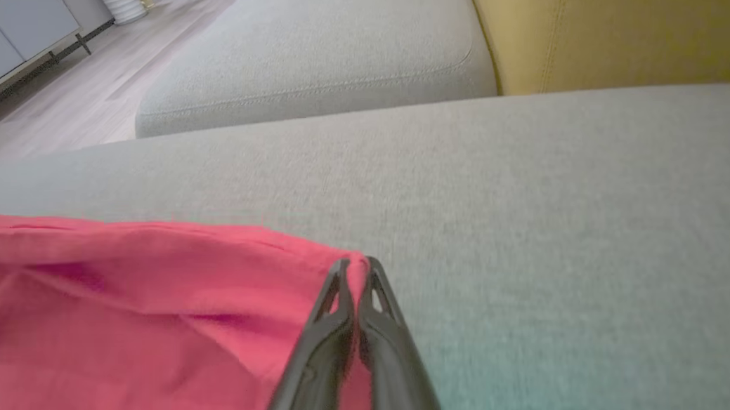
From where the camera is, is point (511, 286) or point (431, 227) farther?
point (431, 227)

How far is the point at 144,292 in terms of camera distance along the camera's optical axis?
0.153m

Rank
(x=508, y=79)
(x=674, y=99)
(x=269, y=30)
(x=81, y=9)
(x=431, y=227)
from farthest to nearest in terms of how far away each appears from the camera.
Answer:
(x=81, y=9)
(x=269, y=30)
(x=508, y=79)
(x=674, y=99)
(x=431, y=227)

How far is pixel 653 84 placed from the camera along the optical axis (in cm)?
36.6

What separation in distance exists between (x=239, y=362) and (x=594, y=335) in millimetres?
149

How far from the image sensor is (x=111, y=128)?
1380 mm

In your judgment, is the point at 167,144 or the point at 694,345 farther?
the point at 167,144

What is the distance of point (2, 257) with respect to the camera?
0.138 meters

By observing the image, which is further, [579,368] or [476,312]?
[476,312]

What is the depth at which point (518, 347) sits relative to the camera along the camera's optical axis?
13.8 cm

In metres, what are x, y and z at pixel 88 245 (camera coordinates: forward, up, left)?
(0.137, -0.016, 0.115)

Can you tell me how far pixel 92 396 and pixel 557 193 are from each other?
10.07 inches

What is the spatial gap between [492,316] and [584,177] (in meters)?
0.112

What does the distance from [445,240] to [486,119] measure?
0.135m

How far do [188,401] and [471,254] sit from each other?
0.146 metres

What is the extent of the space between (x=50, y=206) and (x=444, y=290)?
0.344m

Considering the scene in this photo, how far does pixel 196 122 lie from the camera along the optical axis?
1.672ft

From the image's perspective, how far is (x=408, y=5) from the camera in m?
0.562

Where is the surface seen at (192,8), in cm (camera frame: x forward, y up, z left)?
(273.9, 151.6, 133.3)

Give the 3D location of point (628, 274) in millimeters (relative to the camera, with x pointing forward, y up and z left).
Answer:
(156, -31, -119)

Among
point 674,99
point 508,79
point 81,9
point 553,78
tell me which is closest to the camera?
point 674,99

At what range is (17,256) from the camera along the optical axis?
13.8cm

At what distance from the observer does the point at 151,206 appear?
10.06 inches
